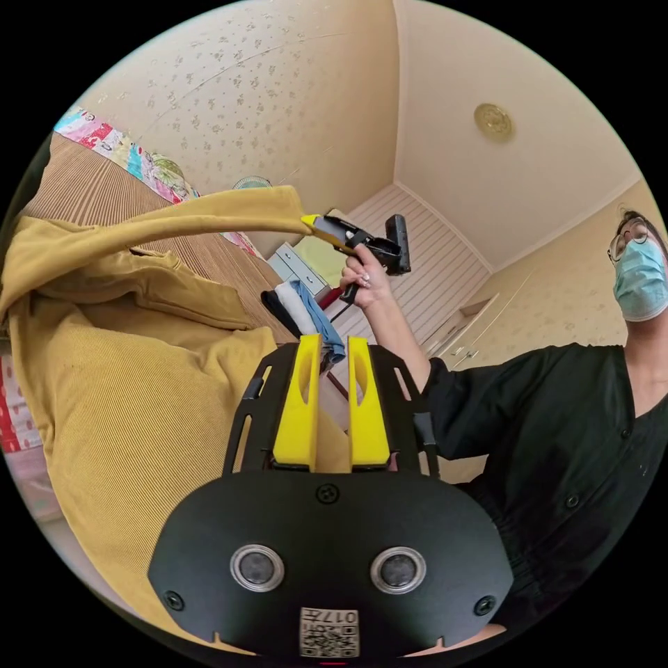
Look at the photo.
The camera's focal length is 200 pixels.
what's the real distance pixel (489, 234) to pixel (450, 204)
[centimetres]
79 centimetres
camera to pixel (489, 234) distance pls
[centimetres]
221 centimetres
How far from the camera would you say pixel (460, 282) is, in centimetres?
278 centimetres
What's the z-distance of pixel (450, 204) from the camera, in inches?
94 inches
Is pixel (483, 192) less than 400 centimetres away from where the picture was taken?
yes
